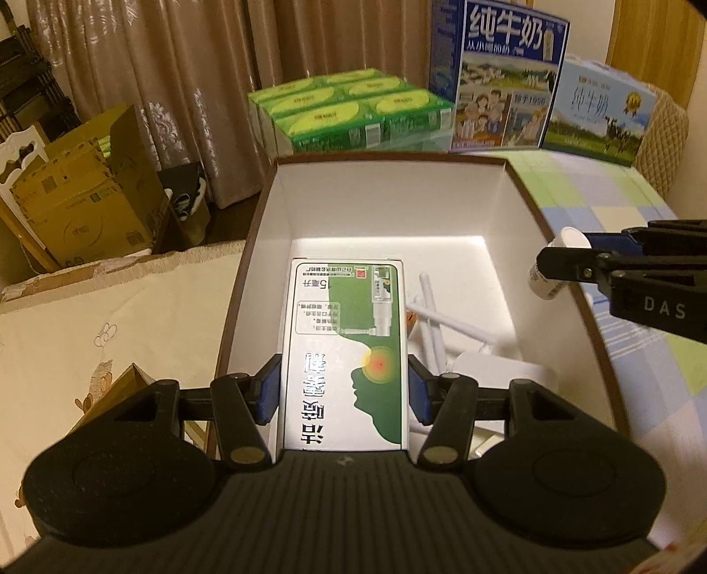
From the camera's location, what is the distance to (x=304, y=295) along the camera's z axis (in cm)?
14.3

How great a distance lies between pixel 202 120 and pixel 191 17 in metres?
0.496

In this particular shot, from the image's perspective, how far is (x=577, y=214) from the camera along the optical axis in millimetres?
419

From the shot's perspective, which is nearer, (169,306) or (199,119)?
(169,306)

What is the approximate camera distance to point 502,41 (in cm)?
35.9

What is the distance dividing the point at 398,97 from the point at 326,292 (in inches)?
16.93

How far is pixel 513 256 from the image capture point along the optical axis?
309mm

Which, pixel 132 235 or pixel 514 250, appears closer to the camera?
pixel 514 250

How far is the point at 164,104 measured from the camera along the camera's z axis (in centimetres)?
116.5

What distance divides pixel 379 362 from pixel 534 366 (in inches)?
6.28

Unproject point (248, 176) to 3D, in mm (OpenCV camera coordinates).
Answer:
(-491, -523, 1568)

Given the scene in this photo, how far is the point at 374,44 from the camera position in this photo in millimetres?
1095

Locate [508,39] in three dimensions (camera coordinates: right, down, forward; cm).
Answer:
(24.9, -36.6, 35.5)

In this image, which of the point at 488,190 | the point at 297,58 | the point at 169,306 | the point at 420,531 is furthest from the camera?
the point at 297,58

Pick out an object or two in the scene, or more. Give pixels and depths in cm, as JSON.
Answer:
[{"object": "brown storage box", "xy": [393, 159], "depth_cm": 31.3}, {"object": "green throat-spray carton", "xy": [346, 353], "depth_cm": 13.2}]

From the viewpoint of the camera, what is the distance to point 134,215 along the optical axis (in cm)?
78.4

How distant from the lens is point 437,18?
14.88 inches

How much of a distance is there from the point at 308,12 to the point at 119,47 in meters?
0.815
